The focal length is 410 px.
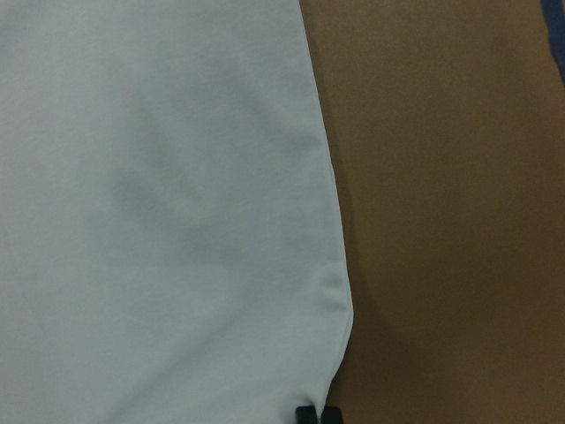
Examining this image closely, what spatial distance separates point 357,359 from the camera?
0.206m

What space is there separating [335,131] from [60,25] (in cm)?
17.4

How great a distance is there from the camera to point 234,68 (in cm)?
22.4

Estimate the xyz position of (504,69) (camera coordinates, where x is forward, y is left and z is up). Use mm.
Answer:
(205, -111, 71)

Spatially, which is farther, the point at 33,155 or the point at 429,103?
the point at 33,155

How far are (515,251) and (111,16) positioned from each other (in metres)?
0.252

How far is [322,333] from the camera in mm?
203

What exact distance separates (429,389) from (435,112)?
138 mm

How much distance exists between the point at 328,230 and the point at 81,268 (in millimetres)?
140

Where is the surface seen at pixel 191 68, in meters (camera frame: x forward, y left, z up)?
(0.227, 0.051, 0.079)

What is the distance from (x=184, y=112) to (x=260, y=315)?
118mm

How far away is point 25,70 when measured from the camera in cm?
24.0

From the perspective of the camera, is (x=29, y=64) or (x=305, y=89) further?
(x=29, y=64)

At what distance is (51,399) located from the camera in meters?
0.226

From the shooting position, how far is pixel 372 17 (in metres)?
0.216

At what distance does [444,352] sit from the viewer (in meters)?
0.200

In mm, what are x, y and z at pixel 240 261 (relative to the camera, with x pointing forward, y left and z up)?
(216, 23, -27)

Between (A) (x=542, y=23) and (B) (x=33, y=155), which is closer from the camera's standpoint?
(A) (x=542, y=23)

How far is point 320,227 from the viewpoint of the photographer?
0.212 meters

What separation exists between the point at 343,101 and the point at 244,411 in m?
0.164

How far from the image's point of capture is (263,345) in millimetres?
206
